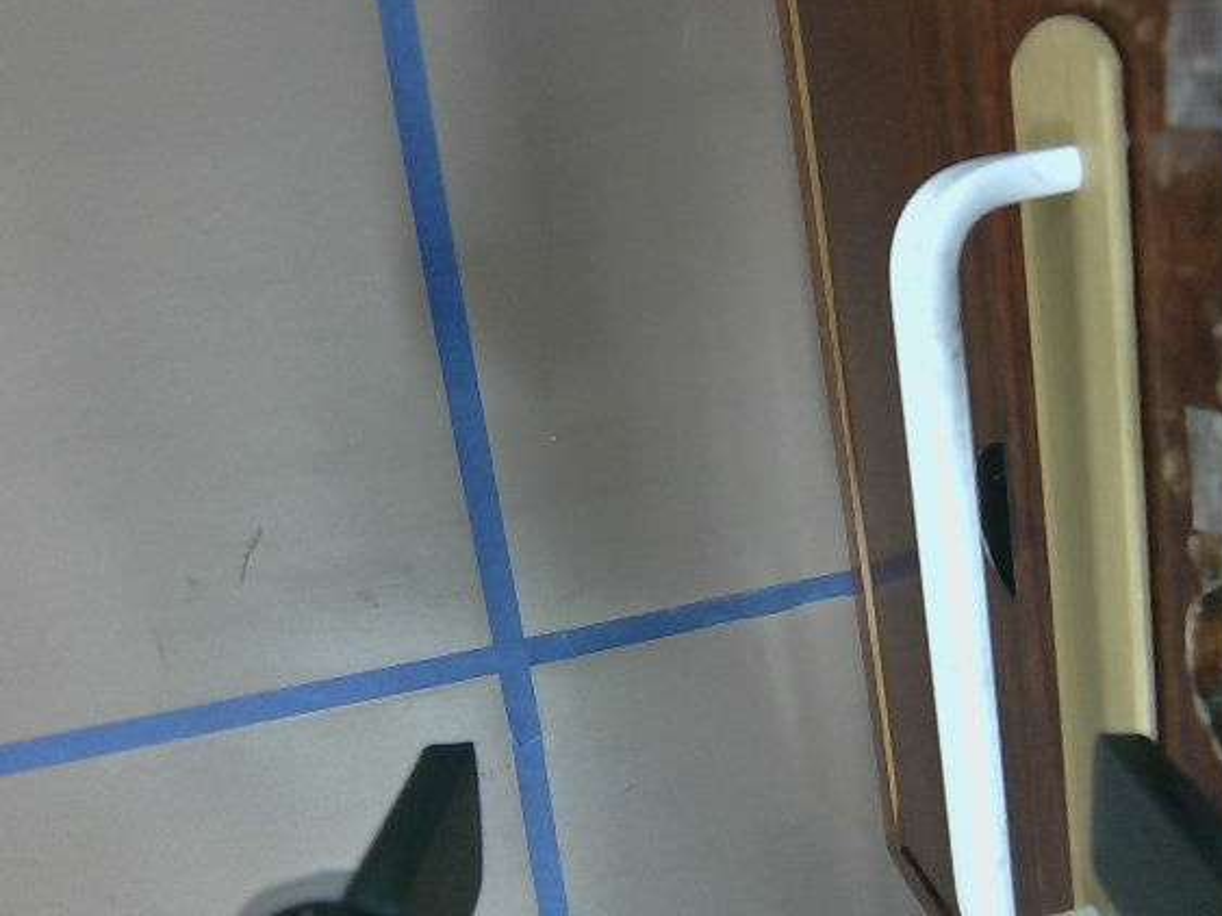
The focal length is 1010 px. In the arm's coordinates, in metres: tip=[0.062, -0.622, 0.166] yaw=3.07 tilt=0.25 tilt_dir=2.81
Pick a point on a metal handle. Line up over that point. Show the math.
Metal handle: at (966, 189)
Spot straight below the gripper: (611, 486)
Error right in the picture ≈ 0.038 m
Error up in the picture ≈ 0.088 m
Picture right, in the arm's axes = (cos(yaw), sin(yaw)) = (cos(3.07), sin(3.07)) = (-0.997, 0.072)
Picture up, in the arm's axes = (-sin(yaw), cos(yaw)) = (-0.072, -0.997)
Move = error right × picture right + error up × picture up = 0.038 × (-0.997, 0.072) + 0.088 × (-0.072, -0.997) = (-0.044, -0.085) m
Goal = tip + move = (0.062, -0.622) + (-0.044, -0.085) = (0.018, -0.707) m
Distance to move = √((-0.044)² + (-0.085)²) = 0.096 m
Already lined up (within 0.02 m)? 0.096 ≥ 0.02, so no
